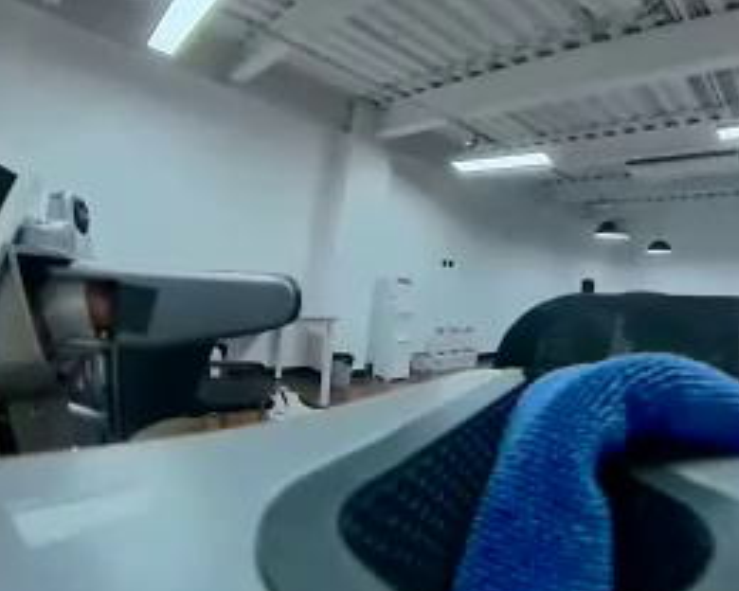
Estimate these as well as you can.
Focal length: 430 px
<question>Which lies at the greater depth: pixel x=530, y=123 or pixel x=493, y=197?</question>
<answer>That would be pixel x=493, y=197.</answer>
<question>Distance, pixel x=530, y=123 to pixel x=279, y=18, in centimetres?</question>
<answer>approx 279 cm</answer>
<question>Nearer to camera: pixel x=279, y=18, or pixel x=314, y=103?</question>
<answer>pixel x=279, y=18</answer>
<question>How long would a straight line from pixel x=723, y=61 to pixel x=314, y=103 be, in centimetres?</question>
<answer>Straight line: 378 cm.</answer>
